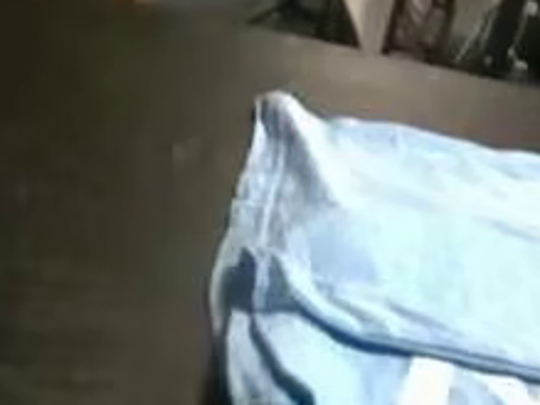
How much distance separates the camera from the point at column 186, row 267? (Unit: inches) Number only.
11.6
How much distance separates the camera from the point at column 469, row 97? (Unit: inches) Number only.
21.5
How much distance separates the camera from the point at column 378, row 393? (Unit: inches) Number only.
10.1
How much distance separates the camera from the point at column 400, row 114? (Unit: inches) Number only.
19.3
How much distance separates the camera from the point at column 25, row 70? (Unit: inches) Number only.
16.6
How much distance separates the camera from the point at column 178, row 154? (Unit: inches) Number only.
14.8
